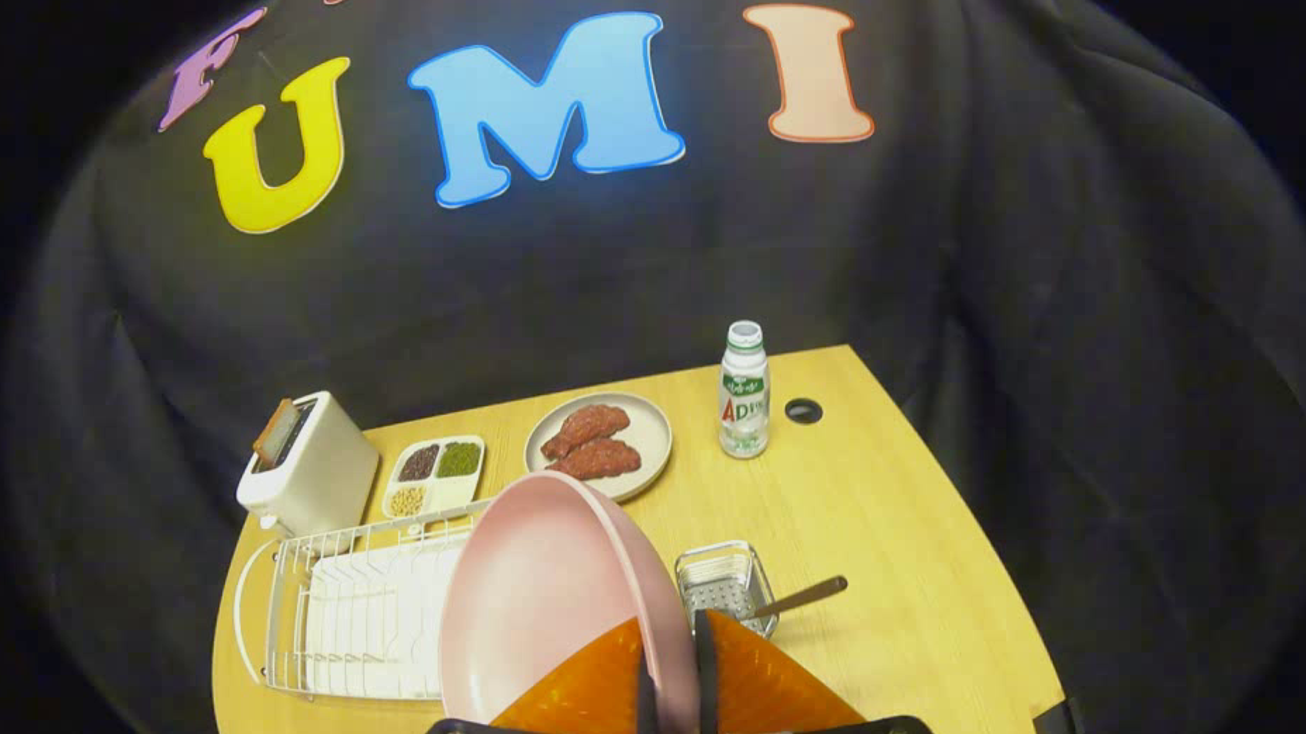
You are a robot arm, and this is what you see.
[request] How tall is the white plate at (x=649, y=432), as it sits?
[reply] 3.3 cm.
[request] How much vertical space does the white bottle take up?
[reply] 19.9 cm.
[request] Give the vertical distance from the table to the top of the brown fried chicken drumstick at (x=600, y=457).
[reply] 3.4 cm.
